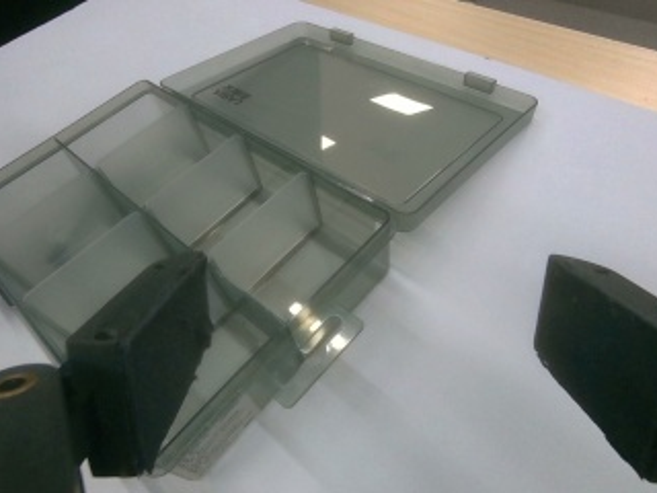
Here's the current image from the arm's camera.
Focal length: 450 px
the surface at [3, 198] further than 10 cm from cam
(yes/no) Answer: yes
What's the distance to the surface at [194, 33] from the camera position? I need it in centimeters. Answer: 39.0 cm
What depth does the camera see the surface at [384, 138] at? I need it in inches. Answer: 10.9 in
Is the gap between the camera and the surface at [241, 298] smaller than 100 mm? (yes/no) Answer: no
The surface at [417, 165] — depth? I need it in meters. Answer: 0.260 m
